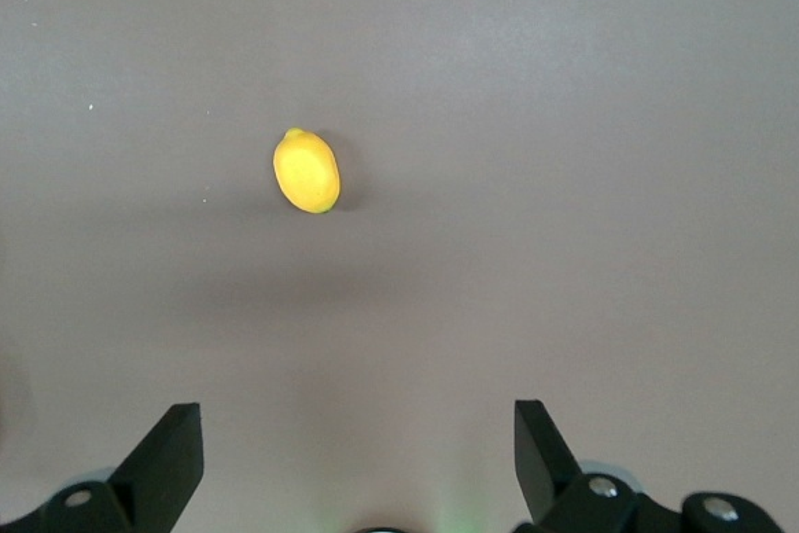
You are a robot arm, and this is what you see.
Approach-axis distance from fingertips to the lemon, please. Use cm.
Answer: 37.8 cm.
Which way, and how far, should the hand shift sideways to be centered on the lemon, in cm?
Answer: 7.3 cm left.
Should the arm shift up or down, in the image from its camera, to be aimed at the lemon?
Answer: Up.
